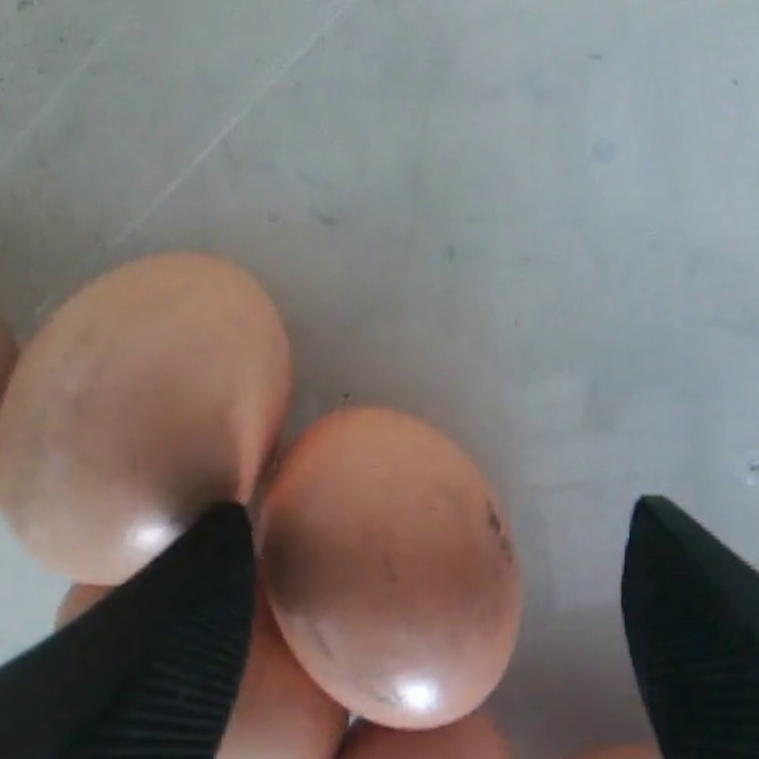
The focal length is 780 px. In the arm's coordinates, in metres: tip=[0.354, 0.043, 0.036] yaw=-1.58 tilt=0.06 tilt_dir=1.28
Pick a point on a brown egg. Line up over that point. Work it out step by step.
Brown egg: pixel (394, 585)
Spot straight below the gripper: (435, 554)
Offset right in the picture ~ -0.006 m
Offset up in the picture ~ -0.002 m
Picture right, in the arm's axes = (cos(yaw), sin(yaw)) = (cos(-1.58), sin(-1.58)) = (-0.009, -1.000)
Picture up, in the arm's axes = (-sin(yaw), cos(yaw)) = (1.000, -0.009)
Move = offset right * picture right + offset up * picture up = -0.006 * (-0.009, -1.000) + (-0.002) * (1.000, -0.009) = (-0.002, 0.006) m
Goal = tip + move = (0.354, 0.043) + (-0.002, 0.006) = (0.352, 0.049) m
Distance to move = sqrt((-0.002)**2 + 0.006**2) = 0.006 m
Lined up to begin with (within 0.02 m)? 0.006 < 0.02, so yes
